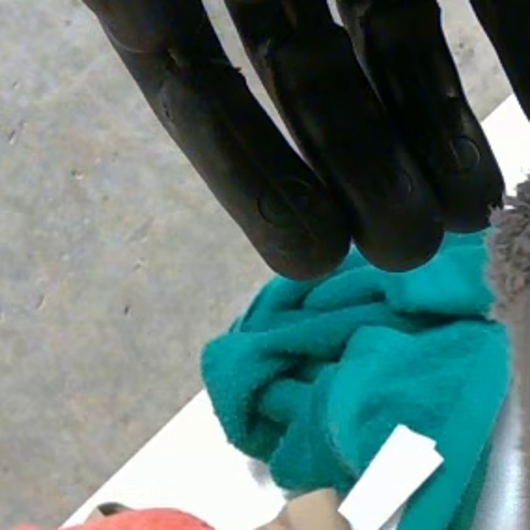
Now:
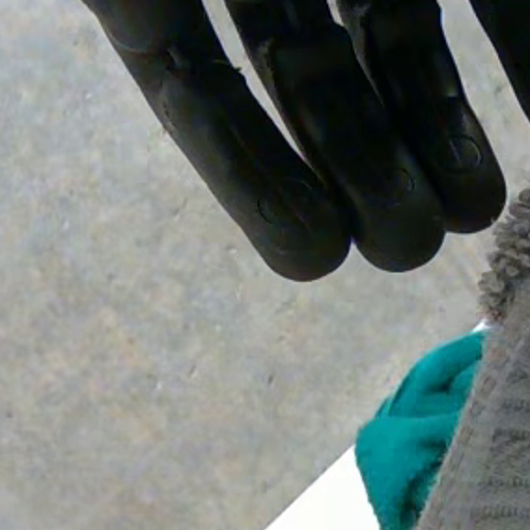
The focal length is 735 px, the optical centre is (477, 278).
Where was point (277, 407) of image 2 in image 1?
[134, 338]
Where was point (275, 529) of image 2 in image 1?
[138, 459]
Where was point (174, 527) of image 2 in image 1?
[28, 462]
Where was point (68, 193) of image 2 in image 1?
out of view
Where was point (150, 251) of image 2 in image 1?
out of view
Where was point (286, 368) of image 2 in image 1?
[143, 298]
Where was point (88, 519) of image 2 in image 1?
out of view
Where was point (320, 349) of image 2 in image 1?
[178, 279]
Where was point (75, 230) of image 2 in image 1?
out of view
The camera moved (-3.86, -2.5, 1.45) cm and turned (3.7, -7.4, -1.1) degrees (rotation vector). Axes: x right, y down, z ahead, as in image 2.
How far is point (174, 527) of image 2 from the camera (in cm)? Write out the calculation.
In image 1: (28, 462)
Lens distortion: too large to triangulate
Depth ≈ 62.8 cm
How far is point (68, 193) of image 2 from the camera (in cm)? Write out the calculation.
In image 1: out of view, so can't triangulate
Depth ≈ 56.5 cm
